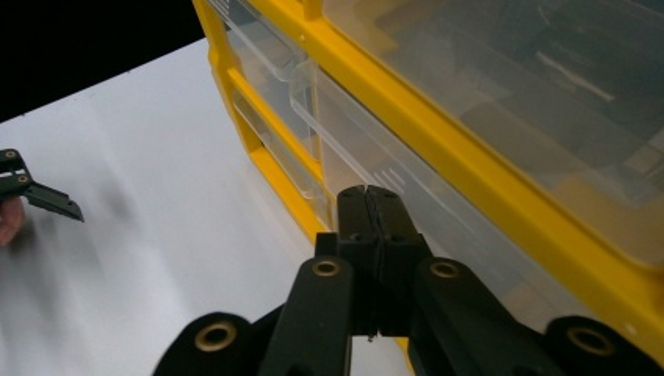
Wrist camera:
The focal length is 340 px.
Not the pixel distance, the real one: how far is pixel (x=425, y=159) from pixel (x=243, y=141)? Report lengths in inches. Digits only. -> 10
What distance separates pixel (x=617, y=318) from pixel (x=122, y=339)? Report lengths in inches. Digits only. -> 13
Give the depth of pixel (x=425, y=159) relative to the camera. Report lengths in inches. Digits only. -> 4
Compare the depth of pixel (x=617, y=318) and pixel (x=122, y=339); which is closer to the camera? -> pixel (x=617, y=318)
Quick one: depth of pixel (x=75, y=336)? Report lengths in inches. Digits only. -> 11
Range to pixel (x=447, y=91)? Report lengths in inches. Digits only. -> 4
